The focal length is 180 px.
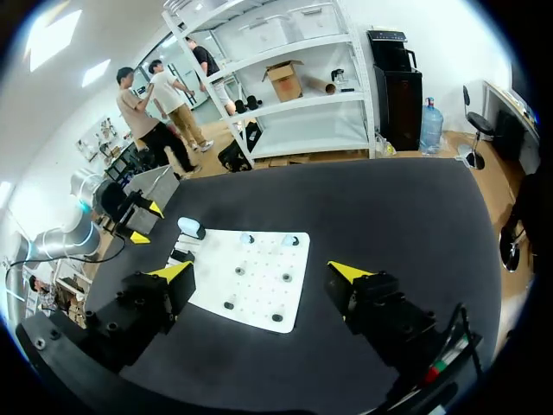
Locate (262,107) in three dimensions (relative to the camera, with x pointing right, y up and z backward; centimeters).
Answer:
(-2.7, 73.6, -129.8)

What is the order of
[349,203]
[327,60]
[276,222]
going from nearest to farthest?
[349,203], [276,222], [327,60]

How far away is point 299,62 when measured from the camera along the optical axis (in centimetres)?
110.2

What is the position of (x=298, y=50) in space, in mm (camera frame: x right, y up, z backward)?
(280, 1293, -1147)

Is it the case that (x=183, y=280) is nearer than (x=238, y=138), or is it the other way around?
(x=183, y=280)

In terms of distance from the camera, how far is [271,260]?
27.9 cm

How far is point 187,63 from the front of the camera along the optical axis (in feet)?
8.75

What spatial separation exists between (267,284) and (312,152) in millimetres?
1546

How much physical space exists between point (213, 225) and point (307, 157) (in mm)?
1333

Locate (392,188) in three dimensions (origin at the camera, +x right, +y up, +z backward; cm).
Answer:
(23.2, 2.3, -27.6)

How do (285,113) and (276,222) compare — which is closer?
(276,222)

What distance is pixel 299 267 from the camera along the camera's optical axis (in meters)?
0.26

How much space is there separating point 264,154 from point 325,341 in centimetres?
161.6

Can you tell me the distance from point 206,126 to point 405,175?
3.96 m

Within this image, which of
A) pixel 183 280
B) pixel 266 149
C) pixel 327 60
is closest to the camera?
pixel 183 280

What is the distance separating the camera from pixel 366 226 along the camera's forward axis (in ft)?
0.84

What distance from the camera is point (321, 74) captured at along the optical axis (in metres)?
1.27

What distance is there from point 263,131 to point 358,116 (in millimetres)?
1049

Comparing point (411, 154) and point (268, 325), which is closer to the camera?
point (268, 325)

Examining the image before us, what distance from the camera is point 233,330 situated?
224 millimetres

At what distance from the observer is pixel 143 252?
16.77 inches

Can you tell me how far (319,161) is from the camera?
1519 millimetres

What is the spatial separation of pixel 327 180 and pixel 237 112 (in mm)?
1344
